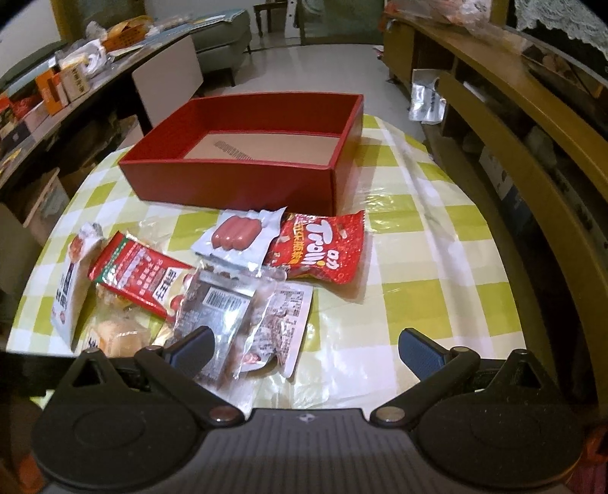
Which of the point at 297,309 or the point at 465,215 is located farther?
the point at 465,215

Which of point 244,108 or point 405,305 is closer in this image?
point 405,305

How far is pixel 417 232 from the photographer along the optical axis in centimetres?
26.7

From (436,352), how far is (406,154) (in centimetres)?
35.7

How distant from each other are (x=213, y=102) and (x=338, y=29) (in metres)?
2.144

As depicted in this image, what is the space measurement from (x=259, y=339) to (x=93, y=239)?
0.212m

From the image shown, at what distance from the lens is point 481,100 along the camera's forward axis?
1.228 ft

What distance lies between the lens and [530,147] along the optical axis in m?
0.315

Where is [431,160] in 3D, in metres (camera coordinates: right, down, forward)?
(0.202, -0.170, 0.403)

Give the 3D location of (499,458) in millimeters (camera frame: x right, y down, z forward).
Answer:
(37, 37, 35)

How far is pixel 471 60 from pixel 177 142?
20.41 inches

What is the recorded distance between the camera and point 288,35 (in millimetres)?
1974

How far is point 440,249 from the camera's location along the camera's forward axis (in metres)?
0.259

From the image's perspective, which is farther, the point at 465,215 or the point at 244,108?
the point at 244,108

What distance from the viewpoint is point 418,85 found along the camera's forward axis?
676 mm

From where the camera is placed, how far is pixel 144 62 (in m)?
0.605

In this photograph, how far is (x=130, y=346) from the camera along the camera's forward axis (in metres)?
0.188
